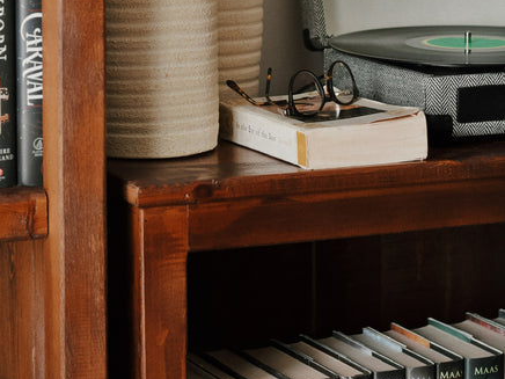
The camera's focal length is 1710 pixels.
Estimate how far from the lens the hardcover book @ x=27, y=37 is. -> approx. 1.58m
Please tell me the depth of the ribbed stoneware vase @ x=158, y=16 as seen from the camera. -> approx. 1.62m
